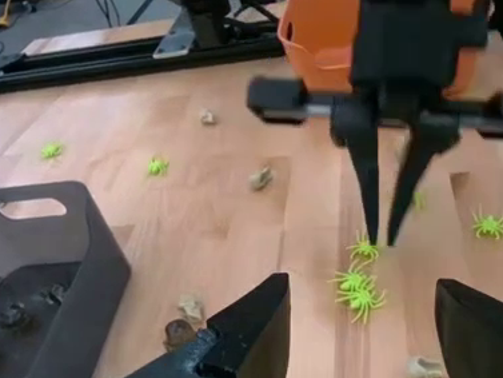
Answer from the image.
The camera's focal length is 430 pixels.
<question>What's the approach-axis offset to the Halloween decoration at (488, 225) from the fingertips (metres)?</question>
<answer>0.209 metres</answer>
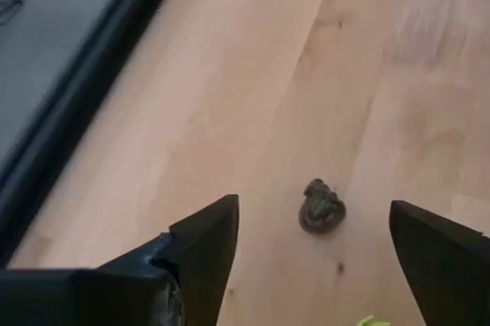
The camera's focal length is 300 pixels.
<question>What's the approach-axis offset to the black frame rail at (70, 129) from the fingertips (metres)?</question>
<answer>0.080 metres</answer>
